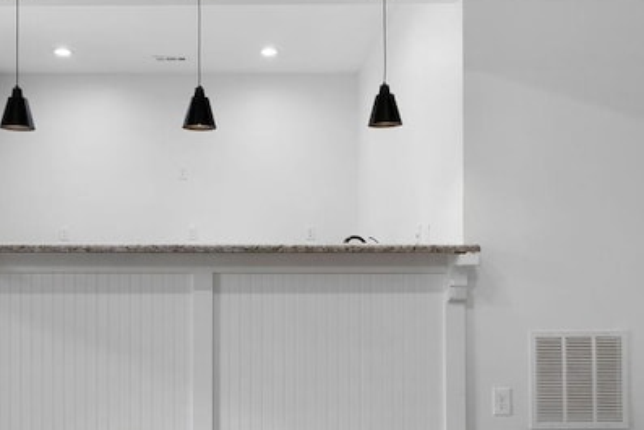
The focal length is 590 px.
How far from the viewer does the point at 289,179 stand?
537 cm

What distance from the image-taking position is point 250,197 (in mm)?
5327

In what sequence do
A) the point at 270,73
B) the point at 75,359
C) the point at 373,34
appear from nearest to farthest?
the point at 75,359 < the point at 373,34 < the point at 270,73

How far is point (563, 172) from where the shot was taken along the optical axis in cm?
274

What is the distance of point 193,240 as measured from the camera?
5219mm

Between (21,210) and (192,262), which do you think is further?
(21,210)

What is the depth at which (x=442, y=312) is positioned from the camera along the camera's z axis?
8.70 feet

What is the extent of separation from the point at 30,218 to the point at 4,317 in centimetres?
296

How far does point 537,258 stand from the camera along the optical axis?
273 cm

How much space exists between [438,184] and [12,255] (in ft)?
6.68

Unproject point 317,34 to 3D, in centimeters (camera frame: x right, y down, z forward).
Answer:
(-5, -132, 432)

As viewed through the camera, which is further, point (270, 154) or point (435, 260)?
point (270, 154)

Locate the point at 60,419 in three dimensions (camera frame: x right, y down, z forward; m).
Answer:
(-1.14, 0.89, 2.43)

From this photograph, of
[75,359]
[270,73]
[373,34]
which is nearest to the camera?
[75,359]

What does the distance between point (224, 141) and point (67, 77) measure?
1557 mm

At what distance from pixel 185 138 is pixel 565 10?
340 cm

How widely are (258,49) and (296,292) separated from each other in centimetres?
265

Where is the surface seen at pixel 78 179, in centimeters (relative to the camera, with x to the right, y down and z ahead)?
(-222, -33, 511)

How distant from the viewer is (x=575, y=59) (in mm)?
2746

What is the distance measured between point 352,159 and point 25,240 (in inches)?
121

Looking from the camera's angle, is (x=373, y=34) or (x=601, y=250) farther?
(x=373, y=34)

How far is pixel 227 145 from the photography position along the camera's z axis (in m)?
5.30

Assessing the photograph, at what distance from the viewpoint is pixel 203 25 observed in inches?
157
